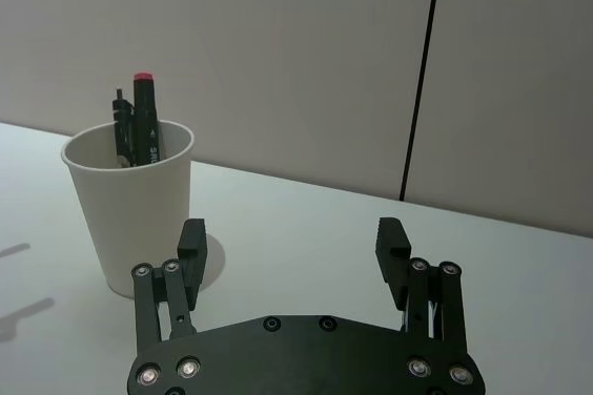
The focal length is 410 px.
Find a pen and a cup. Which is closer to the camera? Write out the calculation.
Pen: pixel (145, 129), depth ~ 31.2 cm
Cup: pixel (134, 206), depth ~ 26.1 cm
Comparison: 26.1 < 31.2
Answer: cup
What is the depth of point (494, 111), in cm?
37.4
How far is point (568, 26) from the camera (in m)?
0.328
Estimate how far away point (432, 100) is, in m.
0.391
